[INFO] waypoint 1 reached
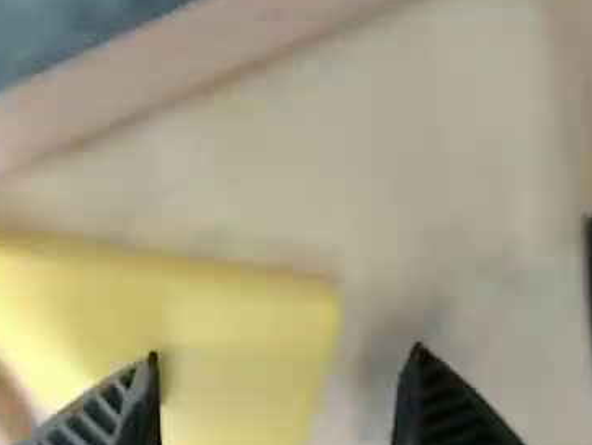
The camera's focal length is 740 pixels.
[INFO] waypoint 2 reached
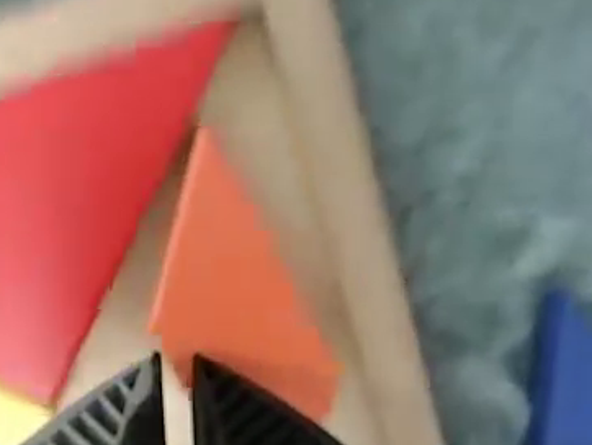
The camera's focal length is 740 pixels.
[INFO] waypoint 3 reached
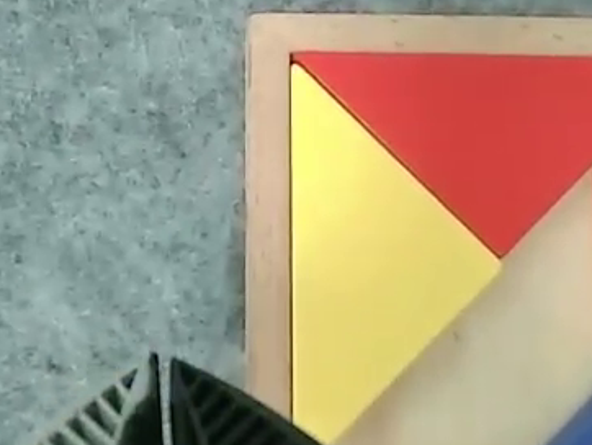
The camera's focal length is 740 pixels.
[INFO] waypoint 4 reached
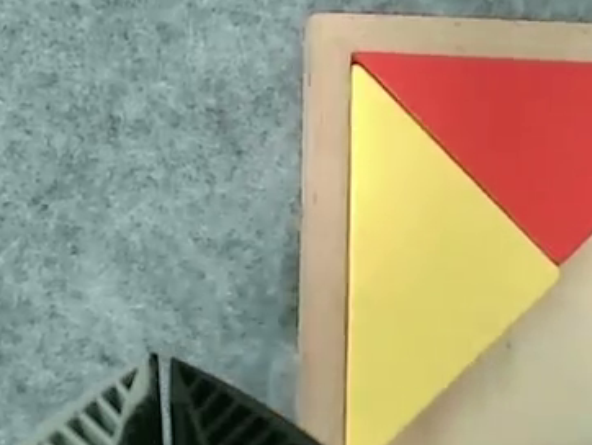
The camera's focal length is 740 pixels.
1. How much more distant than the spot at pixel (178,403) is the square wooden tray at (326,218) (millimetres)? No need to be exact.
Approximately 57mm.
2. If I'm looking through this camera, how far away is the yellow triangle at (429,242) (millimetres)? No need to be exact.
The camera is 172mm from the yellow triangle at (429,242).
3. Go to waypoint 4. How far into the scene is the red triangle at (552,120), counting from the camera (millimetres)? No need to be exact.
About 181mm.
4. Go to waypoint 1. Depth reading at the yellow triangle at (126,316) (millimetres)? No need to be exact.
118mm.
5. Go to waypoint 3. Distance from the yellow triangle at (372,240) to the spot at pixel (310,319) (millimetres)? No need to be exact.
Approximately 23mm.
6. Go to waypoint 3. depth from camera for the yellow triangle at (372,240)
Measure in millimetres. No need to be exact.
Approximately 172mm.
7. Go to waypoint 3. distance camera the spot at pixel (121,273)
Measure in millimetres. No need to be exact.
Somewhere near 175mm.
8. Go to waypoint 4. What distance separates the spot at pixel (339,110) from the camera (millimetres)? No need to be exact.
177mm from the camera.
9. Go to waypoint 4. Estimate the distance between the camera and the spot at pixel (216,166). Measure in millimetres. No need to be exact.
The camera is 182mm from the spot at pixel (216,166).
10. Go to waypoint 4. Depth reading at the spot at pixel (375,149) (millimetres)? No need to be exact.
175mm, roughly.
